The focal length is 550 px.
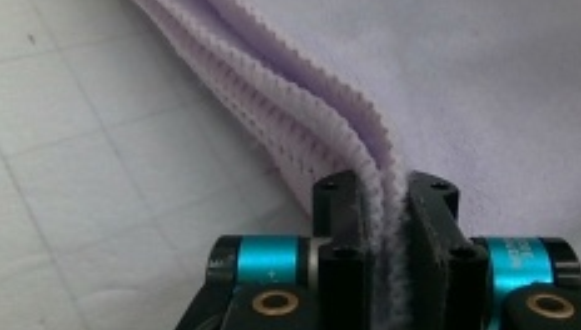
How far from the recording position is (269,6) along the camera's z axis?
0.142 metres

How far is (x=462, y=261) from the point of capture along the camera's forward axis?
7.1 centimetres

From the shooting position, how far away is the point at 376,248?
92 millimetres

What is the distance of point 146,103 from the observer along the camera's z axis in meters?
0.128

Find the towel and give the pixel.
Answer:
(386, 231)

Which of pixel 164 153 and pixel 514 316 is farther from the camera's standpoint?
pixel 164 153

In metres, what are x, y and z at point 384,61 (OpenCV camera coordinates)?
(0.026, -0.028, 0.149)

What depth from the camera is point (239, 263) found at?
7.9cm

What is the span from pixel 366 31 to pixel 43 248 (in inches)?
3.94

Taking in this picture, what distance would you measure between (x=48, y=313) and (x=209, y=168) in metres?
0.044

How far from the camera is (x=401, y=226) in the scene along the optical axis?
0.300 ft

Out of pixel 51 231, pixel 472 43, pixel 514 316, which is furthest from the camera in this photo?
pixel 472 43

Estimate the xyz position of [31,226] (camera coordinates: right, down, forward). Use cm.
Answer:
(-4.8, 1.2, 10.4)

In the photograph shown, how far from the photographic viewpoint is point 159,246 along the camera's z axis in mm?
110

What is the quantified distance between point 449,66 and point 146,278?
0.107m

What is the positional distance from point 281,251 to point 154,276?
37 millimetres

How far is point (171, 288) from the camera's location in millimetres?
105
